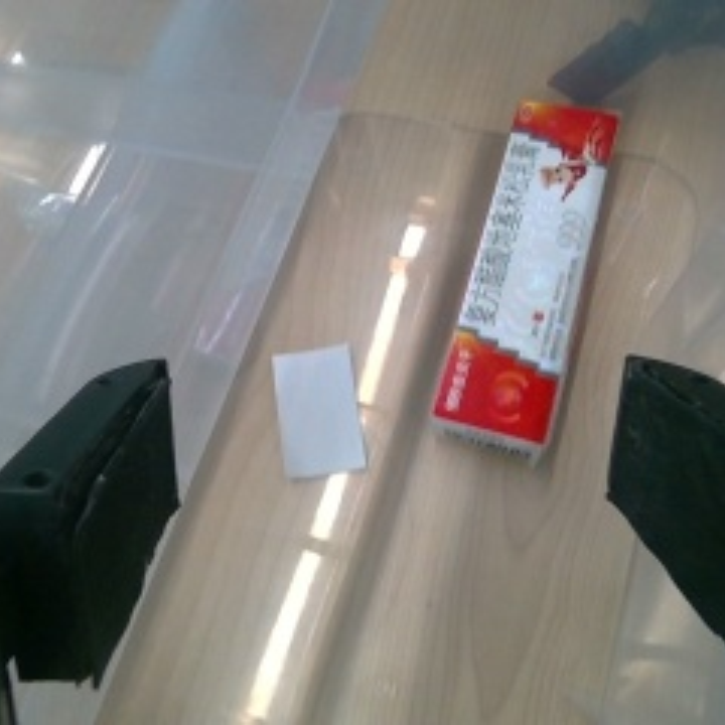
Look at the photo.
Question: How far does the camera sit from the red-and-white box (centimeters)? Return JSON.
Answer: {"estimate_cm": 23.7}

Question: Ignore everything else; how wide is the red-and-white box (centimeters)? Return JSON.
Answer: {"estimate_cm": 3.9}

